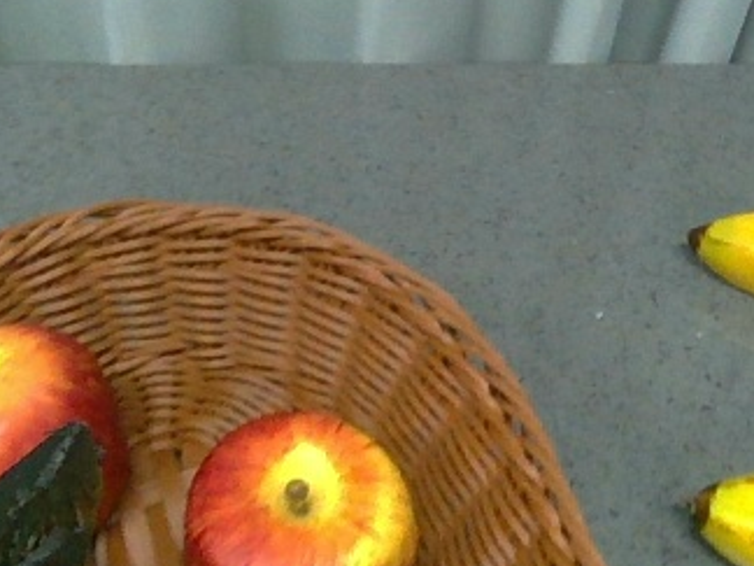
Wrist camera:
1. which way to nudge the arm for the apple near (301, 520), left or right
Reply in plain English.
The side of the gripper that the apple near (301, 520) is on is the left.
2. Up or down from the gripper's aim in the wrist cam: how far to the apple near (301, 520) in mm? Reply in plain English.
The up/down offset of the apple near (301, 520) from the tool axis, in the gripper frame, is 124 millimetres down.
3. if the hand moves 220 millimetres straight ahead, does it still fall short of the apple near (301, 520)
Return a boolean.
false
